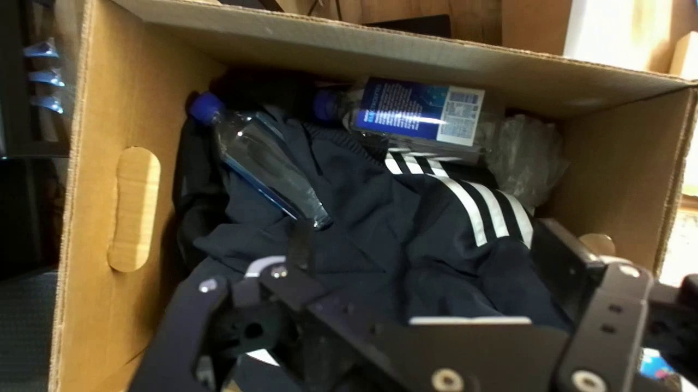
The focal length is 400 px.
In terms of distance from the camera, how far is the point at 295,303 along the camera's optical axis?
10.0 cm

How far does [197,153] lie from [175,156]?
2.0 cm

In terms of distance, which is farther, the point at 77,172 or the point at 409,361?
the point at 77,172

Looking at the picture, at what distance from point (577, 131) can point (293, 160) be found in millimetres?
275

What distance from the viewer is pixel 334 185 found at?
40.3 cm

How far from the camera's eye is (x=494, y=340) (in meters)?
0.092

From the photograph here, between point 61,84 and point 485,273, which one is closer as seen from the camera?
point 485,273

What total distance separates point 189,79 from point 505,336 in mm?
393

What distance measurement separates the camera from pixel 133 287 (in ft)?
1.196

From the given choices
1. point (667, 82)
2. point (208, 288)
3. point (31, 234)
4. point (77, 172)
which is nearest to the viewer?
point (208, 288)

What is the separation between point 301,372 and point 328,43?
0.251m

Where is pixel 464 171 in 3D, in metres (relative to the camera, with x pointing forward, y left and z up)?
(0.378, -0.107, 0.024)

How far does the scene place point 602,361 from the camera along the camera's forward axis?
0.243 ft

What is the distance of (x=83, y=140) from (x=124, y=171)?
49 mm

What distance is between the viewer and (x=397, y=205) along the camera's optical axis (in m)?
0.407

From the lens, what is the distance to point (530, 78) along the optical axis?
0.286 metres

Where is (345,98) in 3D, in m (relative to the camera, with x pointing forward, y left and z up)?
(0.389, 0.006, 0.096)

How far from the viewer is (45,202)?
4.844 feet

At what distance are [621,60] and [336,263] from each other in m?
0.399

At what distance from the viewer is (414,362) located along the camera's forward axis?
74mm

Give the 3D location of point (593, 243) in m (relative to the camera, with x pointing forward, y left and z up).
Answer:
(0.301, -0.182, -0.035)

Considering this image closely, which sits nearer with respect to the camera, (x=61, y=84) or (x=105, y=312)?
(x=105, y=312)

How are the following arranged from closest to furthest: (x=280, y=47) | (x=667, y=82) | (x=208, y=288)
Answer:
(x=208, y=288), (x=667, y=82), (x=280, y=47)
